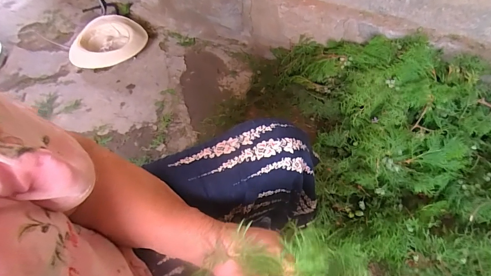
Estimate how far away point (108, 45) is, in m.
1.093
